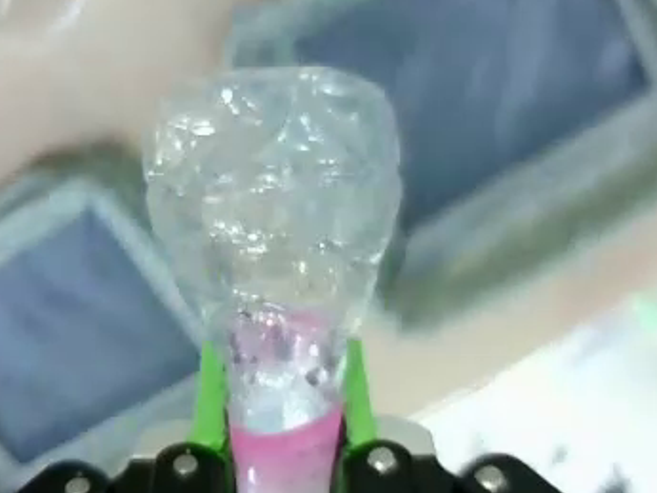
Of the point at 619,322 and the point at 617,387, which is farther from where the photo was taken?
the point at 619,322

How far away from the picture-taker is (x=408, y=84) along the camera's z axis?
43.8 cm

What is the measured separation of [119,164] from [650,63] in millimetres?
369

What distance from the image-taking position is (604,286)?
20.94 inches

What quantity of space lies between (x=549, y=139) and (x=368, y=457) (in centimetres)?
39.7

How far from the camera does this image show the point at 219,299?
119mm

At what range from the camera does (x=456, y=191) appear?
18.67 inches

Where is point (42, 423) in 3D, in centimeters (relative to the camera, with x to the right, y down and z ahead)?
(-22.6, 14.6, 52.2)

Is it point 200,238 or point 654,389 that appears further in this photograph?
point 654,389

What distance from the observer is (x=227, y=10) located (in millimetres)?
413

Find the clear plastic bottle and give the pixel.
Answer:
(275, 179)

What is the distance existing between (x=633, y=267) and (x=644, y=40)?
0.597 feet

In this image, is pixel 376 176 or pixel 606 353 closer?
pixel 376 176

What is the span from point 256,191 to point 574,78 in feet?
1.272

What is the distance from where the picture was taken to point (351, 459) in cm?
11.3

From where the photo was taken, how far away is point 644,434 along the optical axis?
1.933 ft

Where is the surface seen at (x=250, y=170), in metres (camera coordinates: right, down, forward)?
(-0.014, -0.013, 0.121)

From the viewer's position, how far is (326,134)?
0.405ft
